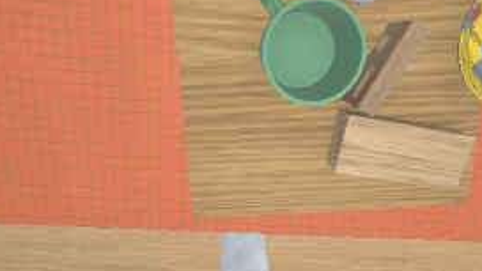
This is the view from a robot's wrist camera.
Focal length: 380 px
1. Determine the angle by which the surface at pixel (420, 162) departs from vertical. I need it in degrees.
90
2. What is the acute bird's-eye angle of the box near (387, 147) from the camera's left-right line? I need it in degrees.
10
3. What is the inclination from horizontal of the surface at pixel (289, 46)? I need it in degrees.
0
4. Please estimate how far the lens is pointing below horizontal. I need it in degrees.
77
